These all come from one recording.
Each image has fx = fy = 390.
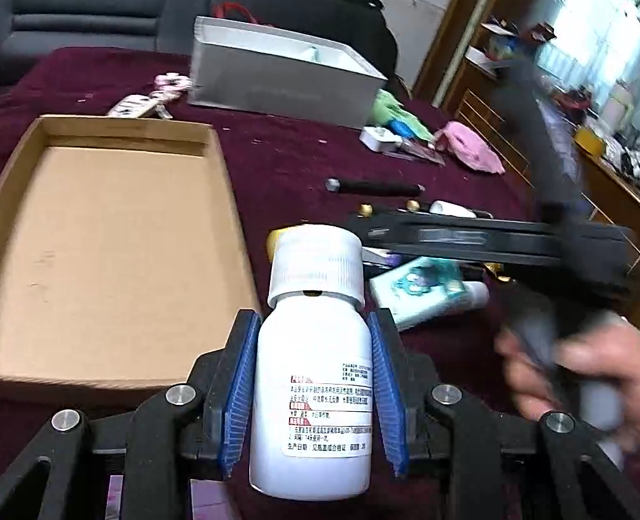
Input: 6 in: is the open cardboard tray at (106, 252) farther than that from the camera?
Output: Yes
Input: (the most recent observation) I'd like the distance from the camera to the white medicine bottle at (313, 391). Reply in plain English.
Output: Its depth is about 3.7 in.
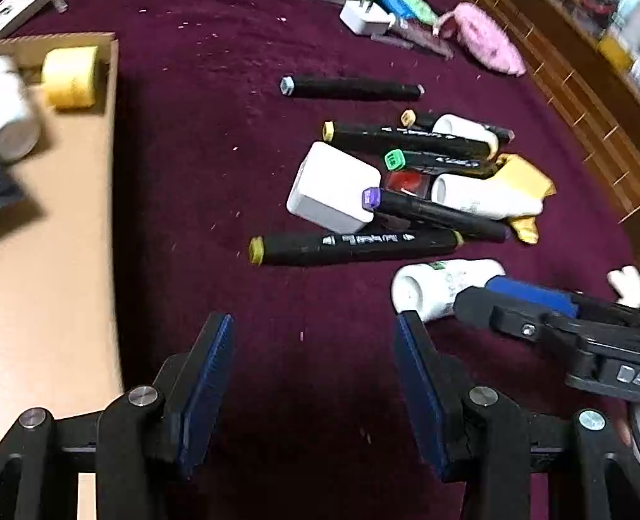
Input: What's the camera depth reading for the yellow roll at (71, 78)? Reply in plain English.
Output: Looks like 7.0 in.
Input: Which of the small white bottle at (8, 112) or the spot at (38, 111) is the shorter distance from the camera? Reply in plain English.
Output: The small white bottle at (8, 112) is nearer.
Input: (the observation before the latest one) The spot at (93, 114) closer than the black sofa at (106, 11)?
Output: Yes
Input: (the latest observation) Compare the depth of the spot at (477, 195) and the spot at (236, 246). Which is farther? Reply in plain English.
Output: The spot at (477, 195).
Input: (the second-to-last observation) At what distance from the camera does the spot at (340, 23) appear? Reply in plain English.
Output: It's roughly 55.0 in from the lens.
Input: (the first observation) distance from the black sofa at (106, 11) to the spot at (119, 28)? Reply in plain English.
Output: roughly 3.4 in
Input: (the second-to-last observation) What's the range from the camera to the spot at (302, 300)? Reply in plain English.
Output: Its depth is about 4.2 in.
